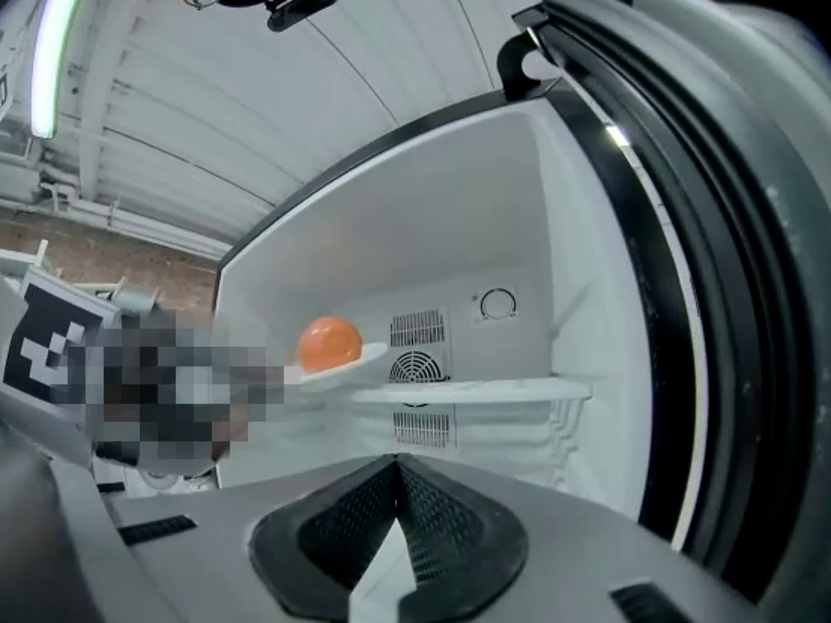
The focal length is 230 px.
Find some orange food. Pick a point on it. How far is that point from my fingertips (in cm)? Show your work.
Where the fingertips would meet: at (383, 451), depth ≈ 10.7 cm
Orange food: at (331, 343), depth ≈ 15.0 cm
Forward = object depth - fingertip depth = 15.0 - 10.7 = 4.3 cm
Right of the fingertips ≈ -3.8 cm
Down from the fingertips ≈ -5.4 cm
Straight-line distance = √(forward² + right² + down²) = √(4.3² + (-3.8)² + (-5.4)²) = 7.9 cm
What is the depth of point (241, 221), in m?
2.175
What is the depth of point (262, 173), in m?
1.580
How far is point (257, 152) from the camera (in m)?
1.355
